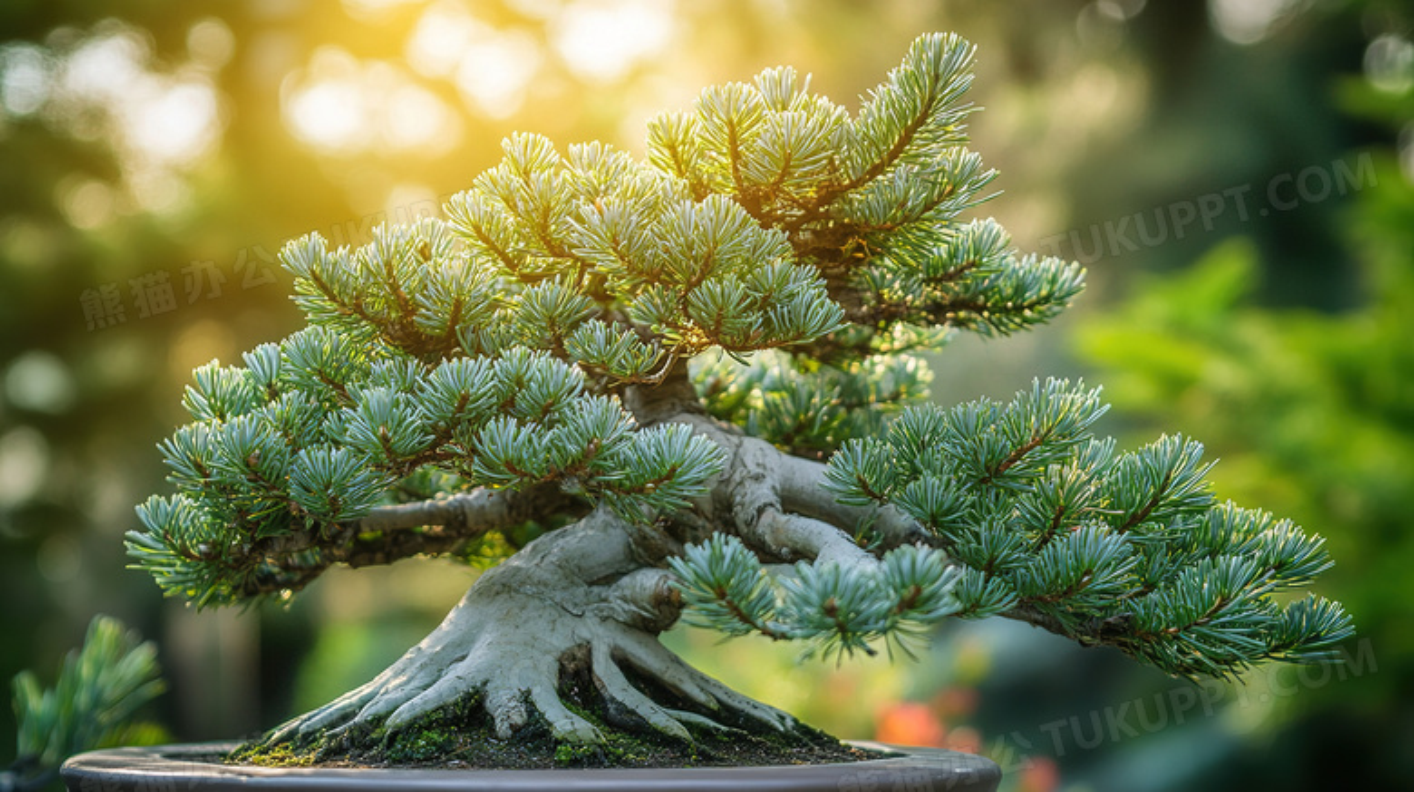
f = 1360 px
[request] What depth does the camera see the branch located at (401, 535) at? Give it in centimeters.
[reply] about 66.3 centimeters
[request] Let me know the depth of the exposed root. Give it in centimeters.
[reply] about 57.6 centimeters
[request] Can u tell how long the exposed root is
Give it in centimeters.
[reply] about 22.9 centimeters
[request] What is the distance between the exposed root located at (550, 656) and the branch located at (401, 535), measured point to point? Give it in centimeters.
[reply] about 12.7 centimeters
